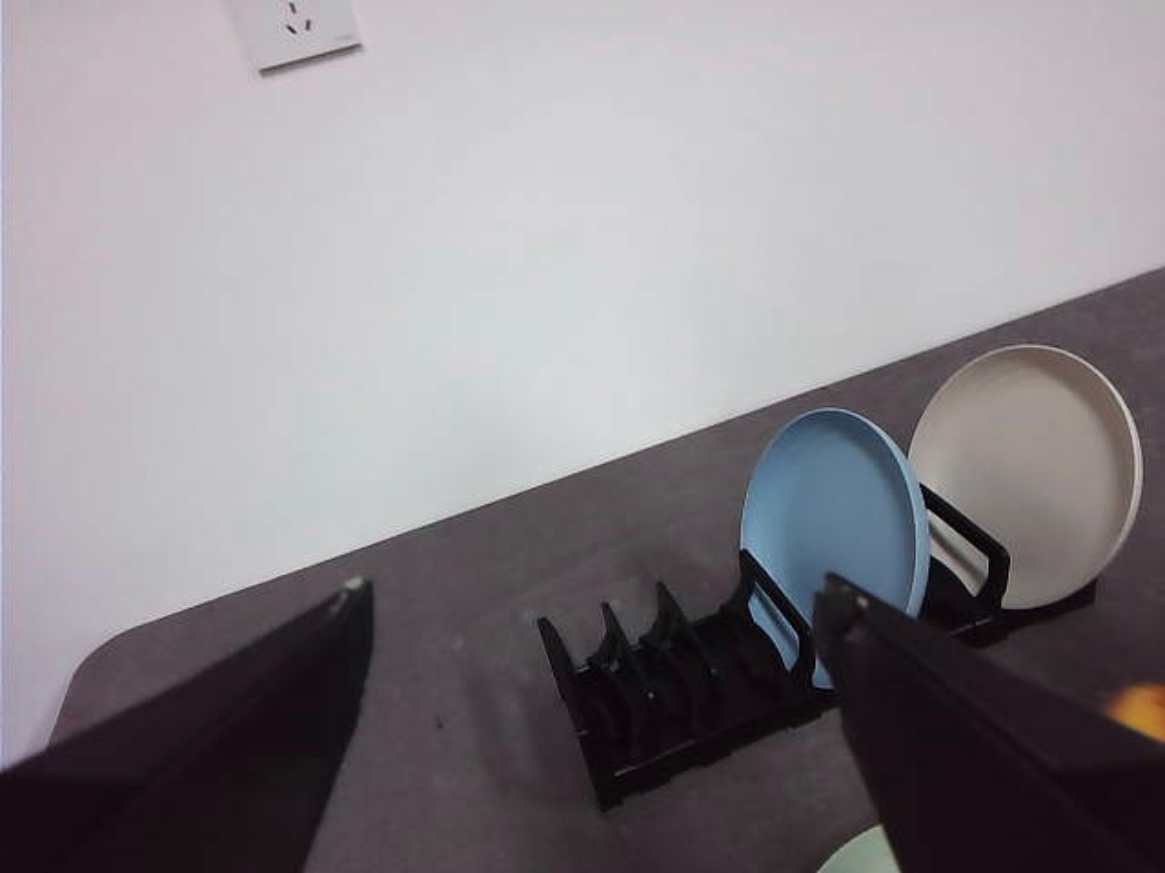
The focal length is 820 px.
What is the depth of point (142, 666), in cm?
81.5
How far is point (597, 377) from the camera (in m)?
0.889
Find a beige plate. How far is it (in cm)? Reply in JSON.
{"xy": [1029, 473], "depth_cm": 62.7}
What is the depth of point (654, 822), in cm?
55.6
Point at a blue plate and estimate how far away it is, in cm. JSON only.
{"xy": [836, 519], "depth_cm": 61.9}
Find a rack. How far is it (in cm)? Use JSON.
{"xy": [692, 692], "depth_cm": 61.4}
